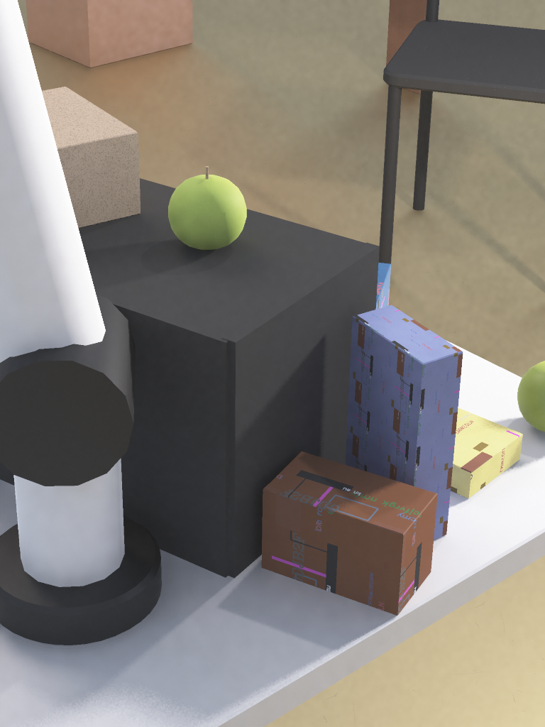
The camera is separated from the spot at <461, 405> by 140.0cm.
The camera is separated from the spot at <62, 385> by 99.2cm.
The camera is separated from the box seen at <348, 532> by 111.4cm.
